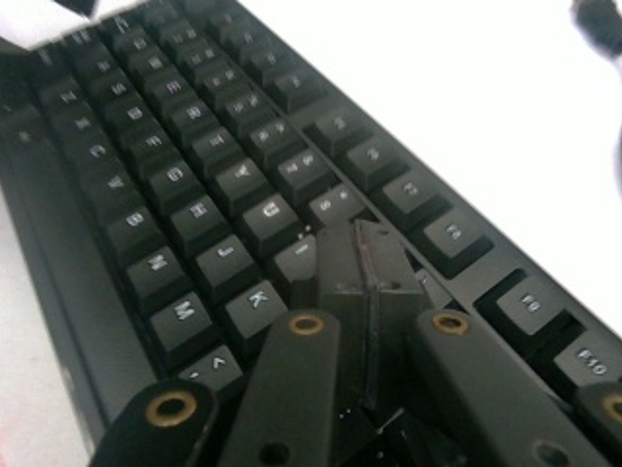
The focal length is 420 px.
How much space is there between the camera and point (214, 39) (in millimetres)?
192

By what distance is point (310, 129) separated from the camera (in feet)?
0.51

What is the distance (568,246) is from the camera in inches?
5.69

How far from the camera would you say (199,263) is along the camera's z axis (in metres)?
0.12

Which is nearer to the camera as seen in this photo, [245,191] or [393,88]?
[245,191]

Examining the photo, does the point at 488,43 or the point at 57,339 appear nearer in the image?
the point at 57,339

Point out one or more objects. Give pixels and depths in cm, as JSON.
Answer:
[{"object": "keyboard", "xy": [195, 195], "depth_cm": 14.2}]

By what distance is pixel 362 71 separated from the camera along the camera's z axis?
0.20 m

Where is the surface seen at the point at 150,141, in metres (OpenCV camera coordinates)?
(-0.059, -0.034, 0.155)

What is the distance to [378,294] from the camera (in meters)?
0.08

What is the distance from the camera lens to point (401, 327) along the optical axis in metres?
0.08

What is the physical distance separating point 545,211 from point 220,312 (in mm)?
120

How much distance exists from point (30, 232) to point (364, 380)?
12.8cm

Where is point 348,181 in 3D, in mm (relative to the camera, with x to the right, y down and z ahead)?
(13, -17, 141)

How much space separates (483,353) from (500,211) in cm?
10.3

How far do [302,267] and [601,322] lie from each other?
80 mm

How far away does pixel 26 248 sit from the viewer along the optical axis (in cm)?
14.1

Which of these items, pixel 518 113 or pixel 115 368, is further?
pixel 518 113
